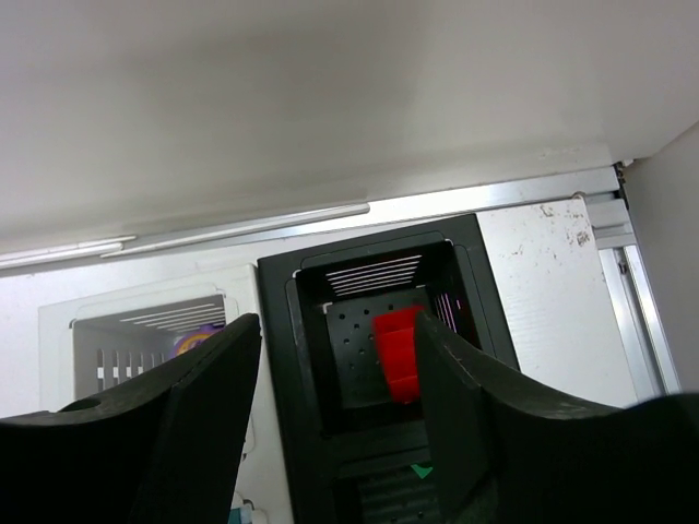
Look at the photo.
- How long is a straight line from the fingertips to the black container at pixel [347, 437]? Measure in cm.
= 6.5
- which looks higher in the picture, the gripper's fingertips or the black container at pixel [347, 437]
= the gripper's fingertips
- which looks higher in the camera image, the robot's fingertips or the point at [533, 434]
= the robot's fingertips
